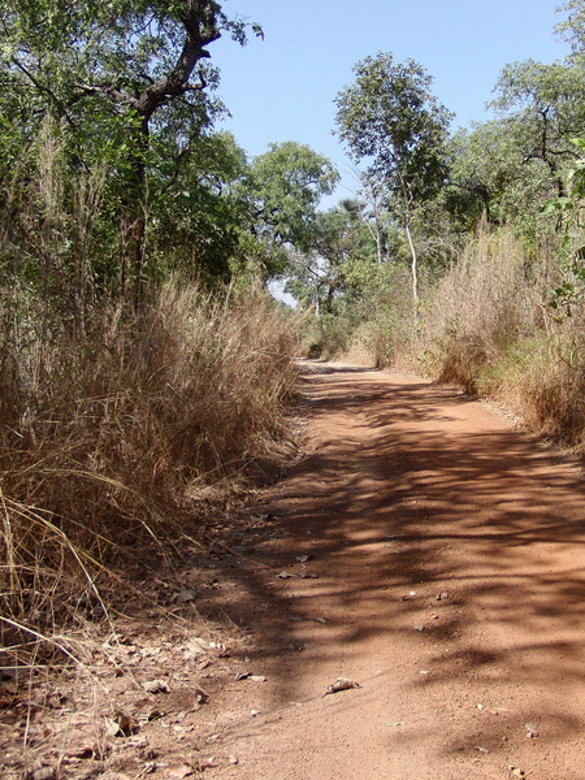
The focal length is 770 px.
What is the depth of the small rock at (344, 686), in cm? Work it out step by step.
Opposite edges: (324, 693), (359, 685)
Physical span ≈ 15.7 cm
Span in pixels = √((359 - 324)² + (693 - 685)²) = 36 px
Distance from the camera = focal length × physical span / span in pixels = 770 × 15.7 / 36 = 335.8 cm
